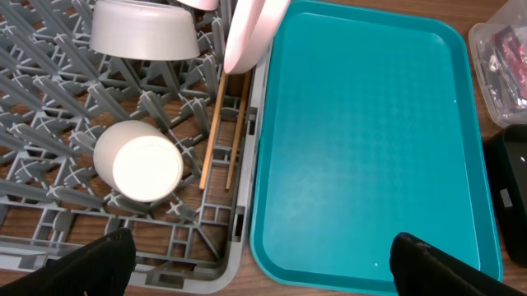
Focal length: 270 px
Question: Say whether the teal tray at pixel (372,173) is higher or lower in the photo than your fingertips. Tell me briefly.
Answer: In the photo, the teal tray at pixel (372,173) appears higher than the fingertips.

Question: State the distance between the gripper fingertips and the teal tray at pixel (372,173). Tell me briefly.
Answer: The gap is 11.6 inches.

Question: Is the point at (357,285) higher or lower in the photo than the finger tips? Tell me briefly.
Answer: The point at (357,285) is lower in the photo.

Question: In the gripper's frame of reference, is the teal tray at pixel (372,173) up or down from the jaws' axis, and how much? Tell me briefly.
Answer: It's 4.4 inches down in the gripper's frame.

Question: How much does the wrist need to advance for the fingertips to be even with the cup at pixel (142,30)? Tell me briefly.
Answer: Still 8.2 inches.

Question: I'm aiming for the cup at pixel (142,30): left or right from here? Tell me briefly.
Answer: Left, judging by the image.

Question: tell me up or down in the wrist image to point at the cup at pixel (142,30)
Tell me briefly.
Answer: Nudge it up.

